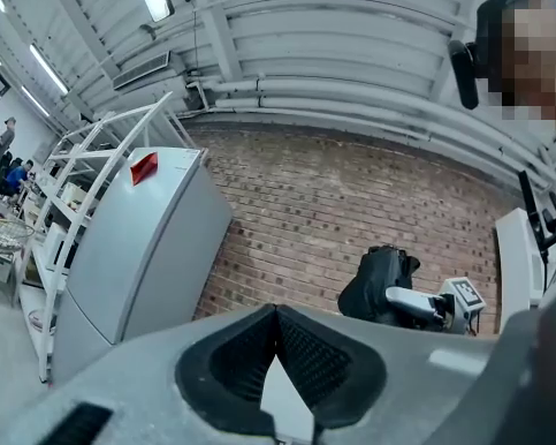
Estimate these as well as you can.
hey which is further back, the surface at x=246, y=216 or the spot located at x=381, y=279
surface at x=246, y=216
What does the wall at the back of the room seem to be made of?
Brick
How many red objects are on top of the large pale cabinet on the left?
One
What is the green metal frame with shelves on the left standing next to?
The frame is white, not green; it's next to a large pale fridge-like cabinet.
